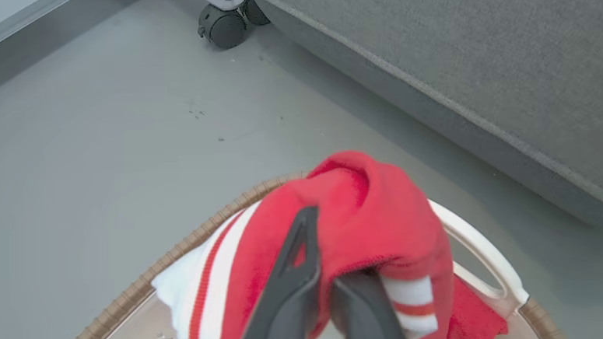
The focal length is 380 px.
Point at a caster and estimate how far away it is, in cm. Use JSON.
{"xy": [222, 22], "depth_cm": 50.7}
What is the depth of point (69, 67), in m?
0.534
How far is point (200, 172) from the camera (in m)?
0.441
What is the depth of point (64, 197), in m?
0.432
